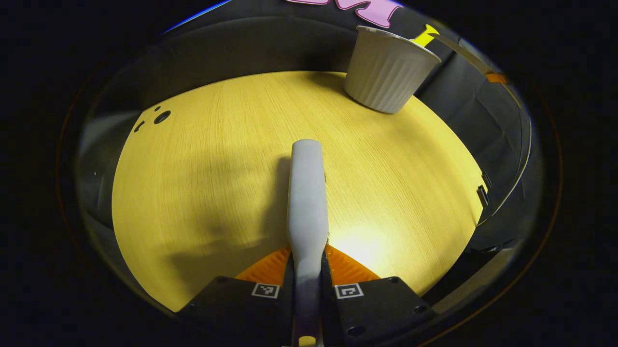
Work out how far the point at <372, 124> is from the camera's viewpoint. Round it. Answer: approx. 30 centimetres
The point at <263, 127>: more than 50 centimetres from the lens or not? Answer: no
Quick one: depth of the point at <310, 95>? Round it. Answer: approx. 32 centimetres
I'm trying to figure out if the point at <317, 121> or the point at <260, 152> is closer to the camera. Which? Answer: the point at <260, 152>
How far back from the lens is the point at <237, 114>? Round it. Answer: approx. 25 centimetres
How far off is the point at <359, 214> from whoever took this picture? Round it. Answer: approx. 20 centimetres
